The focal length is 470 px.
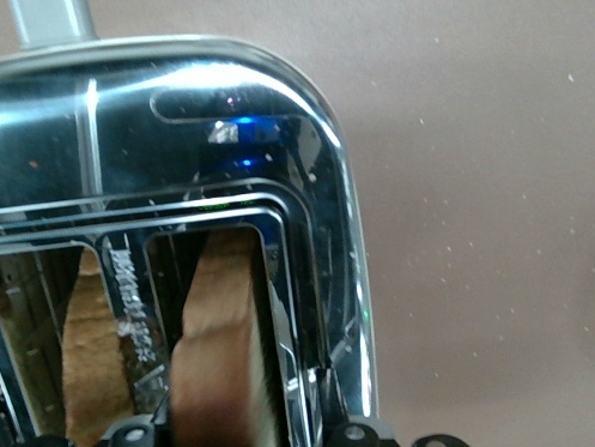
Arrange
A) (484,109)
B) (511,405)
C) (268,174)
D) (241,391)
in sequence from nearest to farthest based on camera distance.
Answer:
(241,391) < (268,174) < (484,109) < (511,405)

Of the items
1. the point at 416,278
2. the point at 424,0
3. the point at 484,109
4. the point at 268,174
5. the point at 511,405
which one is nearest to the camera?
the point at 268,174

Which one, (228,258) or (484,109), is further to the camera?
(484,109)

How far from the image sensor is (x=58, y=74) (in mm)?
125

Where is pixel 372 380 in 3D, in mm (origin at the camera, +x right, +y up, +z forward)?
(27, -56, 167)

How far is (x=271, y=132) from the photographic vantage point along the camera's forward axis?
0.434ft

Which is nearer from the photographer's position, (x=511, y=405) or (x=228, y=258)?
(x=228, y=258)

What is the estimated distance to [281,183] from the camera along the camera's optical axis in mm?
137

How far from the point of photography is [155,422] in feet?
0.41

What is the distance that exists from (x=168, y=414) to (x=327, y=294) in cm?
5.9

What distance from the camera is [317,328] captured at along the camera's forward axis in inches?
6.03

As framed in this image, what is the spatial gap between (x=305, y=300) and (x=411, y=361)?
0.26 meters

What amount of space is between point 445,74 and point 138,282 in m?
0.25

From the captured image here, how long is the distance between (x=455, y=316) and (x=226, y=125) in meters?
0.29

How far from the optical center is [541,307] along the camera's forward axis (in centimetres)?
36.5

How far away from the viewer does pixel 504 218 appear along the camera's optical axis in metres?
0.34

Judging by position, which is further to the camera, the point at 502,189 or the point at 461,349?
the point at 461,349

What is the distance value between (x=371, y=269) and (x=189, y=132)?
9.53 inches

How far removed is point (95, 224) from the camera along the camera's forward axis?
5.34 inches

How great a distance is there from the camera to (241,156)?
0.13m

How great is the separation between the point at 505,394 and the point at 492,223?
0.497 ft

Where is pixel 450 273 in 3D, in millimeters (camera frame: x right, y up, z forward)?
(115, -38, 353)

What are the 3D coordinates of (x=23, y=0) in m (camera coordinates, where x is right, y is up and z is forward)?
(-0.107, 0.087, 0.176)
